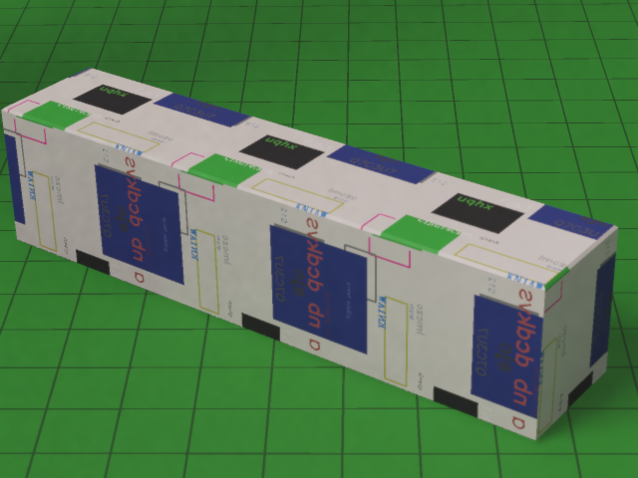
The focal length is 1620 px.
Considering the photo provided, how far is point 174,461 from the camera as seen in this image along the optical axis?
0.412 meters

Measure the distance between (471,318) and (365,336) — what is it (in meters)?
0.037

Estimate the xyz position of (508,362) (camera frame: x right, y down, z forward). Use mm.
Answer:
(48, 32, 411)

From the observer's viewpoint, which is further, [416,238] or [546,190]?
[546,190]

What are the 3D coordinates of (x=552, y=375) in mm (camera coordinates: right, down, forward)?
(60, 35, 414)

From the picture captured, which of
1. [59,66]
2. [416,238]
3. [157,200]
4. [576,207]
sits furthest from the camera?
[59,66]

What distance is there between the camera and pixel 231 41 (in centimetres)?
65.9

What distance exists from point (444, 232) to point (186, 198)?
0.265ft

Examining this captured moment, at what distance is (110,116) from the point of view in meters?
0.486

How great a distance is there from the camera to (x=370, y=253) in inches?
16.71

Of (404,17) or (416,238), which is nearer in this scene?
(416,238)

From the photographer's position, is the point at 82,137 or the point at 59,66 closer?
the point at 82,137

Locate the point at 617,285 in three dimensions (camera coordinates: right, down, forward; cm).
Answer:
(9.0, 1.4, 48.5)

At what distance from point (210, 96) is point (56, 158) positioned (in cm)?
13.4

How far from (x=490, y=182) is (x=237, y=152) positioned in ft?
0.382

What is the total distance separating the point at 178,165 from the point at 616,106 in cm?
20.8

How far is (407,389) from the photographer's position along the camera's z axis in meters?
0.437

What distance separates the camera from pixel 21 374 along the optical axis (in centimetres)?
44.8

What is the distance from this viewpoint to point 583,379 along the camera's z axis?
1.417ft

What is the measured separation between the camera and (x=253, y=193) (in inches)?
17.38

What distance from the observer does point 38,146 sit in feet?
1.604

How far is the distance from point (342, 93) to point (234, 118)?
0.135m

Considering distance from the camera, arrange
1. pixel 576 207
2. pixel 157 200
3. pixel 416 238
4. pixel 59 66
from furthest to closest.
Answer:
pixel 59 66, pixel 576 207, pixel 157 200, pixel 416 238
